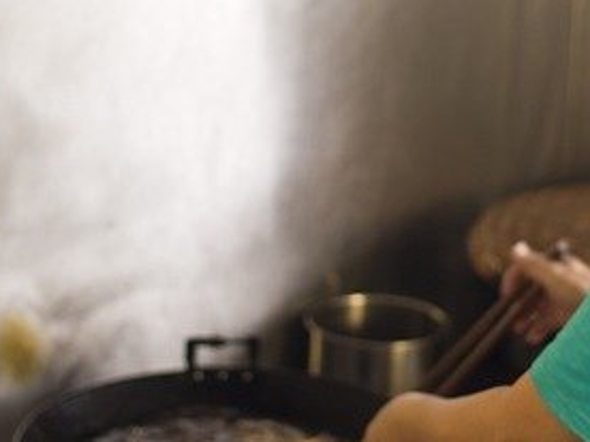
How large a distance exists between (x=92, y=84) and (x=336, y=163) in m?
0.61

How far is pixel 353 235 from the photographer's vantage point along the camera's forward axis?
2.52m

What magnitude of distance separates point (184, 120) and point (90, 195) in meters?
0.21

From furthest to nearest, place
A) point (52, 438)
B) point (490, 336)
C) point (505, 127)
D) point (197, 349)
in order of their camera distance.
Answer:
point (505, 127) → point (197, 349) → point (52, 438) → point (490, 336)

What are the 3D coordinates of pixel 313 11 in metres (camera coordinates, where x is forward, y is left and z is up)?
(2.30, -0.03, 0.36)

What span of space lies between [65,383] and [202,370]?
206mm

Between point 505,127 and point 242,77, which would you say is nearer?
point 242,77

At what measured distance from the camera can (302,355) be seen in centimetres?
246

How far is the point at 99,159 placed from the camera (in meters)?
2.00

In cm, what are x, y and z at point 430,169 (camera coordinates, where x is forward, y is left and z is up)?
(262, -26, 10)

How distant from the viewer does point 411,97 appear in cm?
255

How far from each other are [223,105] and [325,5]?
28 centimetres

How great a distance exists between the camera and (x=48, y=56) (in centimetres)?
188

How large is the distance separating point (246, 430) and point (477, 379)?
355 mm

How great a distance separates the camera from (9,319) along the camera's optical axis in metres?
1.94

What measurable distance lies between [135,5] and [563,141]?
102 centimetres

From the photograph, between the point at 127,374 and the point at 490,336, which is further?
the point at 127,374

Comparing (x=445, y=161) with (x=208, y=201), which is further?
(x=445, y=161)

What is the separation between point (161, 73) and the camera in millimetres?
2068

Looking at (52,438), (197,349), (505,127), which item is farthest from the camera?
(505,127)

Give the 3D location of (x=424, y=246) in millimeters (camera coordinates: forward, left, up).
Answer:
(2665, -253, -50)

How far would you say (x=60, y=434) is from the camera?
194 centimetres

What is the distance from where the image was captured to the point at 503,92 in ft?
8.77
